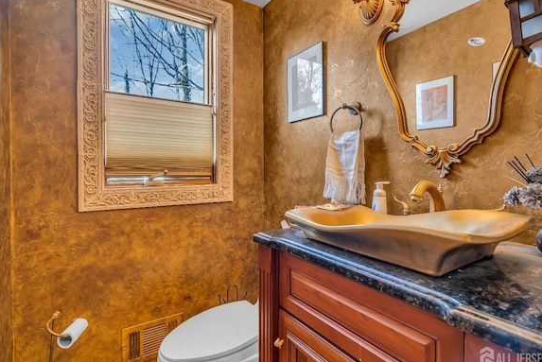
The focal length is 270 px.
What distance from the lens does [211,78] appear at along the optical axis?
1.76 meters

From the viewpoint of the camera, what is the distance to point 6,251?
46.7 inches

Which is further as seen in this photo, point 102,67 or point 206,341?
point 102,67

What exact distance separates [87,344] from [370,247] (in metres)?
1.58

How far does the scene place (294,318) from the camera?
0.82m

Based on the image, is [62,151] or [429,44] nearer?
[429,44]

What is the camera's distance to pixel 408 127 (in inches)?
40.3

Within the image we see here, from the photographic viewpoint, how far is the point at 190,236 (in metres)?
1.69

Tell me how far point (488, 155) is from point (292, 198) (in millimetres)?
1011

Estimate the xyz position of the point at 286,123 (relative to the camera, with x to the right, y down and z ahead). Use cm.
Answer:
(10, -37, 169)

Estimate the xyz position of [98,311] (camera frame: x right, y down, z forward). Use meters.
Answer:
(-0.91, 0.69, 1.45)

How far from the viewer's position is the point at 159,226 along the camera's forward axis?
160 cm

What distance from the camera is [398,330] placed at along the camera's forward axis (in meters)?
0.54

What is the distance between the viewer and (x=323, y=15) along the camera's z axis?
1.39 m

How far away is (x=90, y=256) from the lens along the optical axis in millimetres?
1436

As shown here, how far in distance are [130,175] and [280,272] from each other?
1.11m

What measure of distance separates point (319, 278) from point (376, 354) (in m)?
0.21

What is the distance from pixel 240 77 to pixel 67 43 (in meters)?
0.95

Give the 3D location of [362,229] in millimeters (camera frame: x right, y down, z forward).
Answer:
(226, 118, 649)

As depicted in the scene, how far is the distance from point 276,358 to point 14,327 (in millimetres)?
1272

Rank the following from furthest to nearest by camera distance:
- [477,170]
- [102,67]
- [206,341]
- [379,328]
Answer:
[102,67] > [206,341] > [477,170] > [379,328]

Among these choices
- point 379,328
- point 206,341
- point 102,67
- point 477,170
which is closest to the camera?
point 379,328

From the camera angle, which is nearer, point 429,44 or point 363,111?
point 429,44
